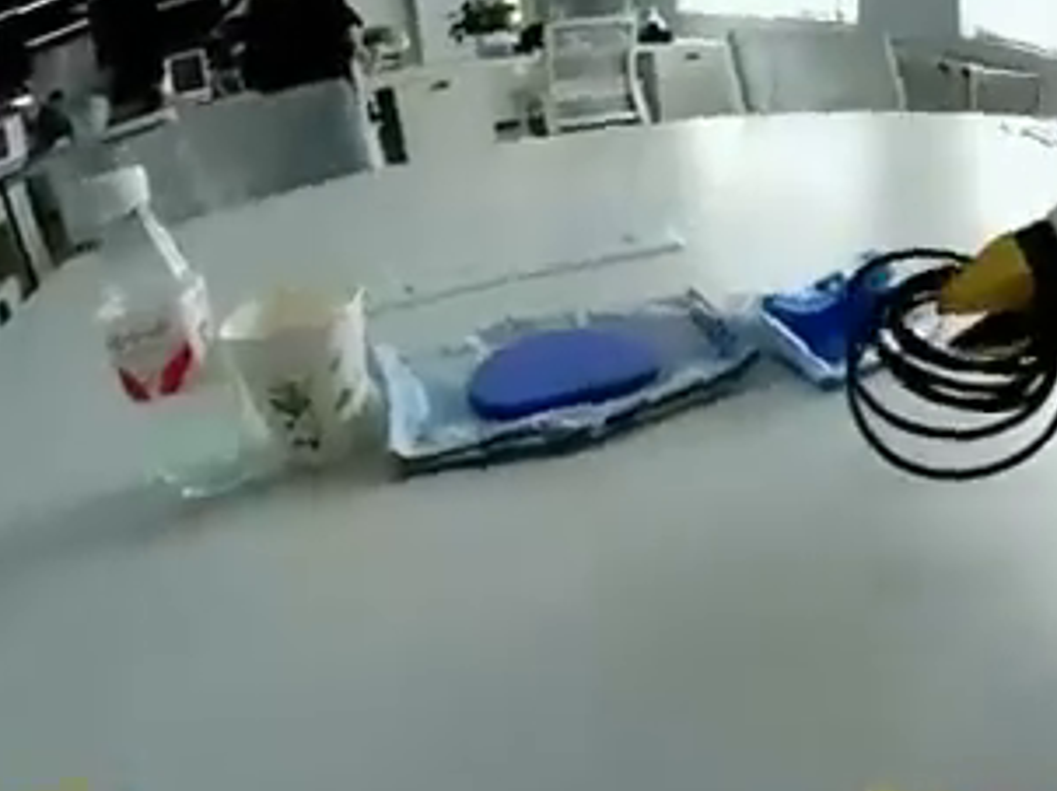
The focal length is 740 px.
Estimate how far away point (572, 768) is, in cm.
22.2
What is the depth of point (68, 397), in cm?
53.5
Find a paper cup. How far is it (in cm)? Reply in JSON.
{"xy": [295, 348], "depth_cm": 33.9}
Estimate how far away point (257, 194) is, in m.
1.094
